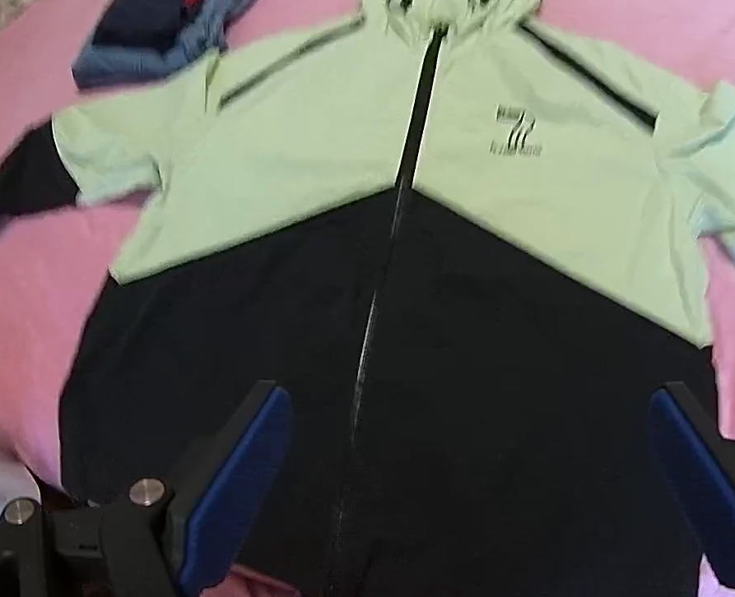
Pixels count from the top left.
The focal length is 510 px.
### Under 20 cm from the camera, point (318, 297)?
Nope

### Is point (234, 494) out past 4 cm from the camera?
Yep

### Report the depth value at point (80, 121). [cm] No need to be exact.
Point (80, 121) sits about 57 cm away.

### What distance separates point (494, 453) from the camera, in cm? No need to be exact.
Maybe 34 cm.

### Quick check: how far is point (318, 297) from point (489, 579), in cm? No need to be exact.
~25 cm

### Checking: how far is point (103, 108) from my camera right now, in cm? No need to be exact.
59 cm, roughly.

